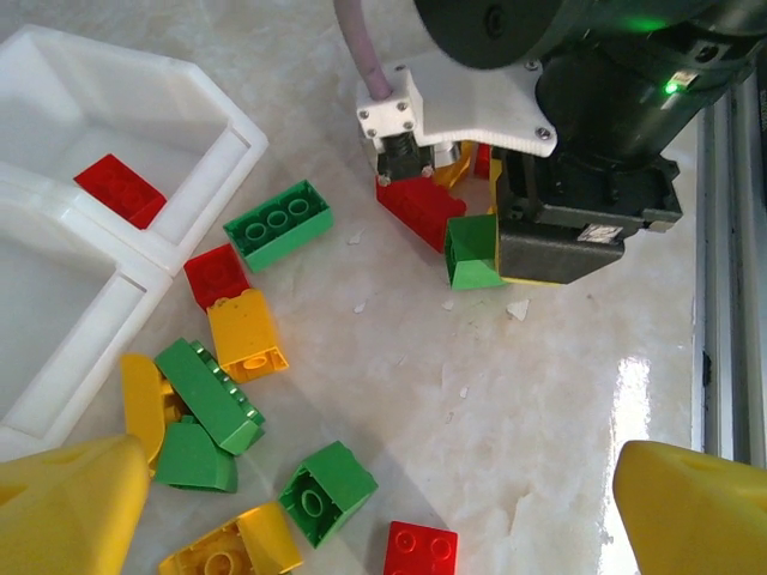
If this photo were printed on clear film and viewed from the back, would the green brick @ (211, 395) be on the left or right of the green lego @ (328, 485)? Right.
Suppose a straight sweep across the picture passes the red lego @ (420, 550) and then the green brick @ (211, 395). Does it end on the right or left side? Left.
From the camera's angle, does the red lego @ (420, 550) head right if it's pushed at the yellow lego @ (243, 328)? No.
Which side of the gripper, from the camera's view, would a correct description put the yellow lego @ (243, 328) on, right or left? Left.
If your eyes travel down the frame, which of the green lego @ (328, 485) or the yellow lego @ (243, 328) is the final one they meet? The green lego.
